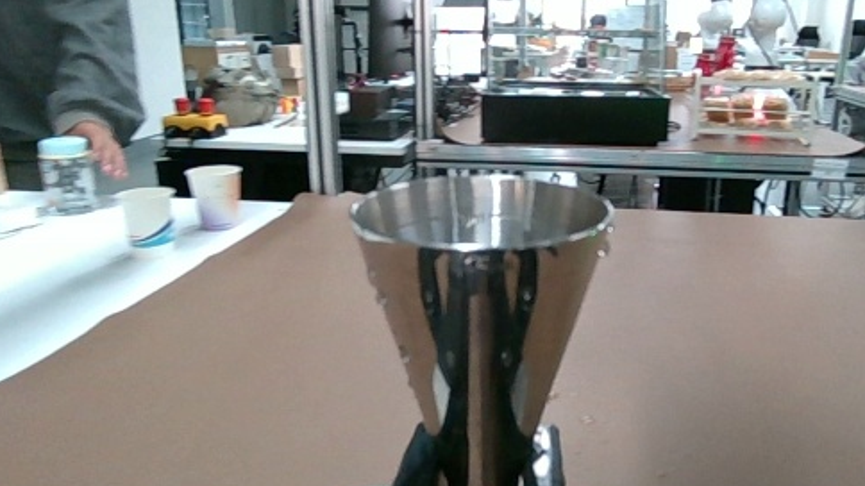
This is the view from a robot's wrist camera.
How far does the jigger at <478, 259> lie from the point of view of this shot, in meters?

0.100 meters.

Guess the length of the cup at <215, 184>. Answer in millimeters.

97 millimeters.

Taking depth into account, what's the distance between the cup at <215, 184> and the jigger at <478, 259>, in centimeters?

104.0 centimeters.

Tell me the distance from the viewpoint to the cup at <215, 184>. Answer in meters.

1.030 meters.

